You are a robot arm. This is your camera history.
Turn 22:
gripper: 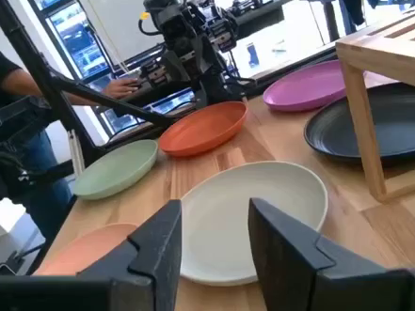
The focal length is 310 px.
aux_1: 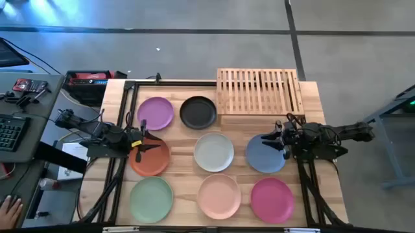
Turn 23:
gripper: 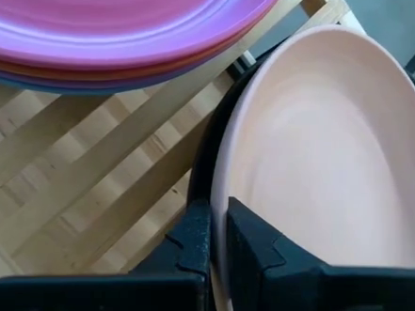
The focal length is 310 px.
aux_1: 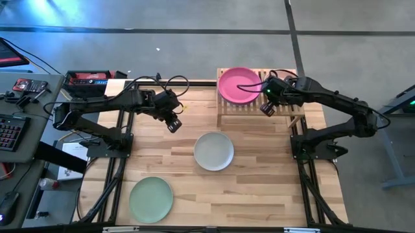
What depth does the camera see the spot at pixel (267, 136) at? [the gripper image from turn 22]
21.4 in
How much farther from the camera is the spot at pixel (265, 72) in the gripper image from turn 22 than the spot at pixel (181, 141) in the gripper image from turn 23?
25.5 in
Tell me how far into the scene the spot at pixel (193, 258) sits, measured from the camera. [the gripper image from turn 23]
2.5 in
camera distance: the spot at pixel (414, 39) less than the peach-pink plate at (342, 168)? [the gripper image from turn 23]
No
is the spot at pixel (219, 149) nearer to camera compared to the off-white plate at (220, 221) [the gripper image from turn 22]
No
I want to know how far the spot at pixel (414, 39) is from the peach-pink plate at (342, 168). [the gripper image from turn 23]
88.4 in
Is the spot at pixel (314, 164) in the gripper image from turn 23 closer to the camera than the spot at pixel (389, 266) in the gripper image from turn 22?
Yes
